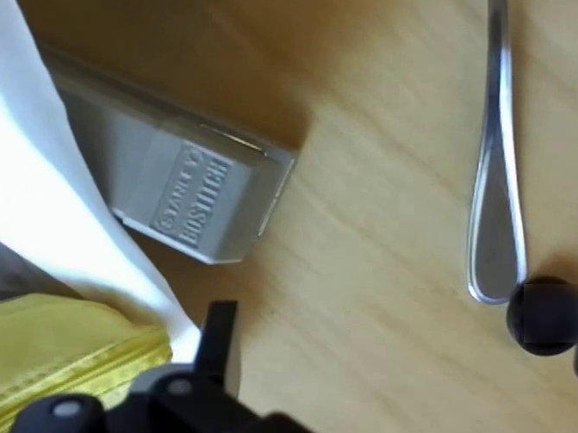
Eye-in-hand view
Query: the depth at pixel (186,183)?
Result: It's 17.3cm away.
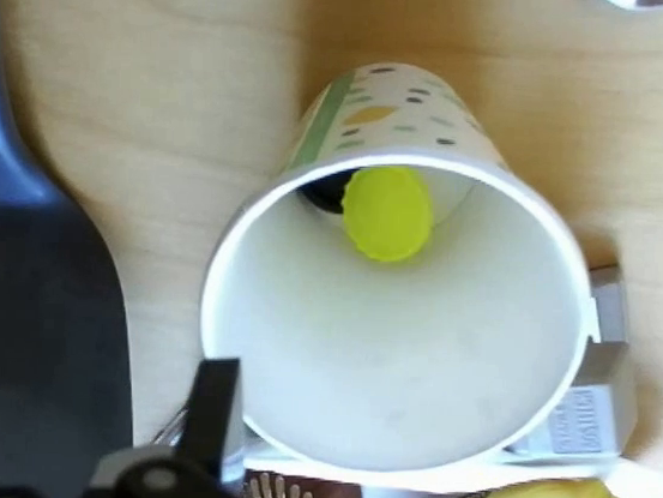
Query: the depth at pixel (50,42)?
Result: It's 28.5cm away.
